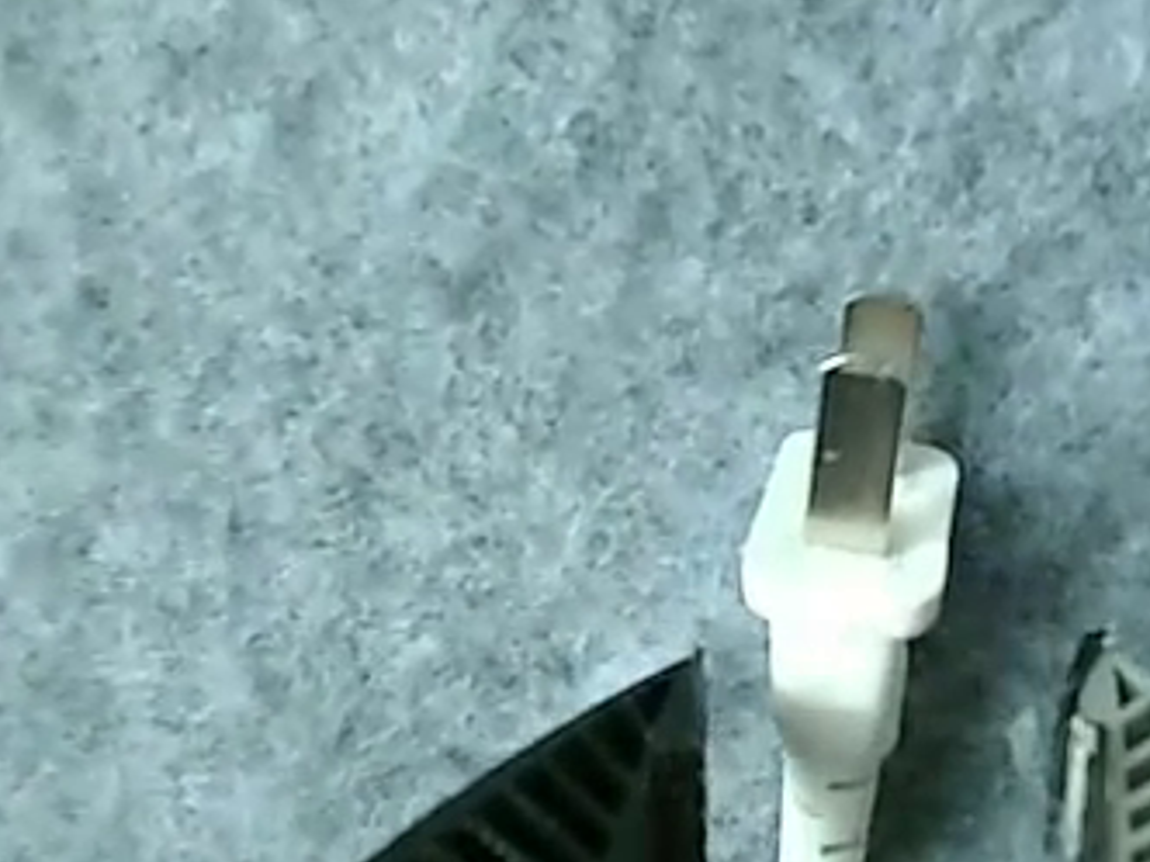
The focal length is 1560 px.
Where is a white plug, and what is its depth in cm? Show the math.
Location: (846, 548)
Edges: (743, 574), (927, 626)
Size in the image = √((927 - 743)² + (626 - 574)²) = 191 px
Physical size ≈ 1.4 cm
Depth = focal length × physical size / size in the image = 1560 × 1.4 / 191 = 11.4 cm
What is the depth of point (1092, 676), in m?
0.120
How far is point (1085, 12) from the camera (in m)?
0.116
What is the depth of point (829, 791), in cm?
12.4
